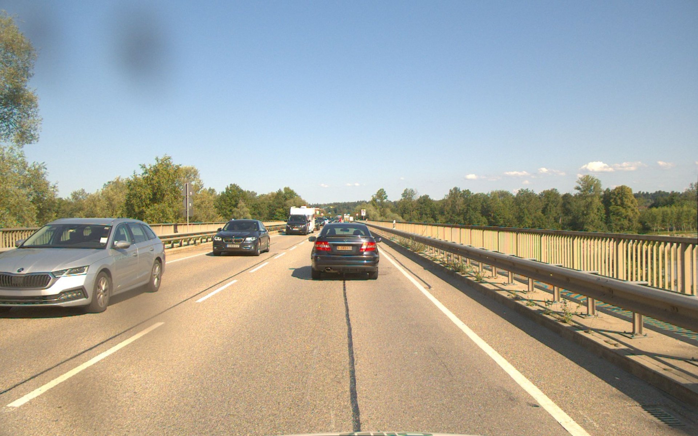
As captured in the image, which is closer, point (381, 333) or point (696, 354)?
point (696, 354)

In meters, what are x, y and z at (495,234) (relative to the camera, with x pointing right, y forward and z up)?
(4.27, 17.79, -0.57)

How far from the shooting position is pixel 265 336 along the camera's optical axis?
786 cm

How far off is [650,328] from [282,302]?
21.2ft

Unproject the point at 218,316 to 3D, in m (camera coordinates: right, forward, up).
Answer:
(-2.22, 9.57, -1.58)

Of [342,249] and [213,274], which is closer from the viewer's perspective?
[342,249]

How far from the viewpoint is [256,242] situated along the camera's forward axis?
2387 cm

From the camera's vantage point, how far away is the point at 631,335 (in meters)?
6.88

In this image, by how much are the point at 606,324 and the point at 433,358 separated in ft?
8.94

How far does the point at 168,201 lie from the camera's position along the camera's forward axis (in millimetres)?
40128

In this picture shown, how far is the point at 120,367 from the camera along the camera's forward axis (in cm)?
625

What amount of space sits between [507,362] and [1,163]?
109 feet

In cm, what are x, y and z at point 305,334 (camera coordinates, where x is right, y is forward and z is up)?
(-67, 809, -157)

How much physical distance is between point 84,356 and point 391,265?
14093 millimetres

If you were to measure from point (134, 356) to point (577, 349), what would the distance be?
5.19m

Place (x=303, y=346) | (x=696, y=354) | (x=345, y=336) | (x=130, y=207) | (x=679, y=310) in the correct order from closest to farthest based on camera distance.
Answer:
(x=679, y=310), (x=696, y=354), (x=303, y=346), (x=345, y=336), (x=130, y=207)

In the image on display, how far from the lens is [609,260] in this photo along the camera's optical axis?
33.3 feet

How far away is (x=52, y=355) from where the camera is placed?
22.2 ft

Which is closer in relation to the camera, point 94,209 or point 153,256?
point 153,256

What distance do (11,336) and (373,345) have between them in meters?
4.90

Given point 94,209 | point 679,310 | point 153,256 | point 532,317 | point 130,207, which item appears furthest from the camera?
point 94,209

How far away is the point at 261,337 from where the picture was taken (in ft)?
25.6

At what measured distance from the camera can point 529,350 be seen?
691 cm
